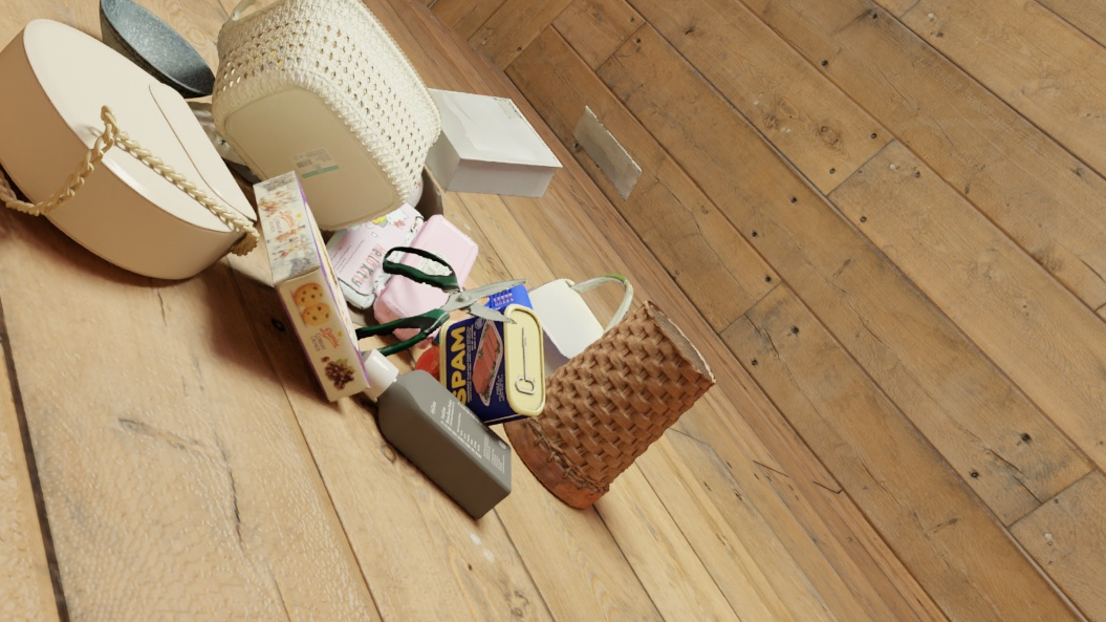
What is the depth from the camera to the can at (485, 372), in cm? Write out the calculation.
Edges: (508, 304), (507, 421)
True size parallel to the image plane ~ 11.6 cm
Size in pixels = sqrt((508 - 507)**2 + (421 - 304)**2) = 117 px
Focal length ~ 960 px
Distance = focal length * true size / size in pixels = 960 * 11.6 / 117 = 95.2 cm
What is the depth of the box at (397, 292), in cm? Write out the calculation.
Edges: (342, 292), (473, 239)
True size parallel to the image plane ~ 15.7 cm
Size in pixels = sqrt((473 - 342)**2 + (292 - 239)**2) = 141 px
Distance = focal length * true size / size in pixels = 960 * 15.7 / 141 = 106.9 cm
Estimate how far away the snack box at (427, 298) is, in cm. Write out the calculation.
Edges: (468, 236), (393, 337)
True size parallel to the image plane ~ 14.8 cm
Size in pixels = sqrt((468 - 393)**2 + (337 - 236)**2) = 126 px
Distance = focal length * true size / size in pixels = 960 * 14.8 / 126 = 112.8 cm
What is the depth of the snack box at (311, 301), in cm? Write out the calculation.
Edges: (267, 179), (347, 396)
True size parallel to the image plane ~ 19.8 cm
Size in pixels = sqrt((347 - 267)**2 + (396 - 179)**2) = 231 px
Distance = focal length * true size / size in pixels = 960 * 19.8 / 231 = 82.3 cm
